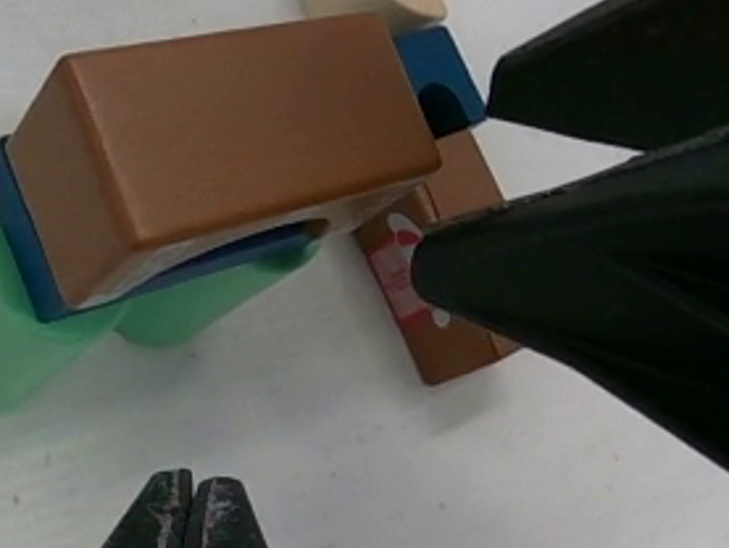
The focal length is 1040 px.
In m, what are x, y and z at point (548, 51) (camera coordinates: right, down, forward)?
(0.033, -0.040, 0.199)

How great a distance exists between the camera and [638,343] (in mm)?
165

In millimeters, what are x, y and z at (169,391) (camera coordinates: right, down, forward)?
(-48, 29, 248)

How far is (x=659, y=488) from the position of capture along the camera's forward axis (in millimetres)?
333

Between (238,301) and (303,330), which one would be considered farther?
(303,330)

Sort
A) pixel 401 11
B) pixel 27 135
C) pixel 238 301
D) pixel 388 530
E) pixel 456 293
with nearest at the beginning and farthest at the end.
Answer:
pixel 27 135 → pixel 456 293 → pixel 238 301 → pixel 388 530 → pixel 401 11

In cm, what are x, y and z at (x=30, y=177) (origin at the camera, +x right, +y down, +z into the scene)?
(-5.1, -1.5, 15.4)

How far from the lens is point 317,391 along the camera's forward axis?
273 mm

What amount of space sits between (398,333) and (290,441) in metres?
0.050

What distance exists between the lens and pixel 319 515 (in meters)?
0.261

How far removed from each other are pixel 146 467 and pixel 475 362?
9.2cm

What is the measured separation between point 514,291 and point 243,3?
0.543 feet

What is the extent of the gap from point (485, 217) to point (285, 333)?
0.384 feet

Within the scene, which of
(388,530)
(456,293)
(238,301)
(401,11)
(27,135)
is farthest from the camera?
(401,11)

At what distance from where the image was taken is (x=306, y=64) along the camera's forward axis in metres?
0.164

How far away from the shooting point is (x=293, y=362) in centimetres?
27.1

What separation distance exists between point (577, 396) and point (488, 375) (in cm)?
3.5

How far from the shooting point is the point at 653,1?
0.187 m

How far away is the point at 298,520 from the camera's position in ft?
0.842

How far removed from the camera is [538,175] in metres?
0.348

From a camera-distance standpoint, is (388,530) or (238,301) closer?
(238,301)

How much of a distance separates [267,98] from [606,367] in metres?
0.068

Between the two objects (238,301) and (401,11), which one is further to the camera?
(401,11)
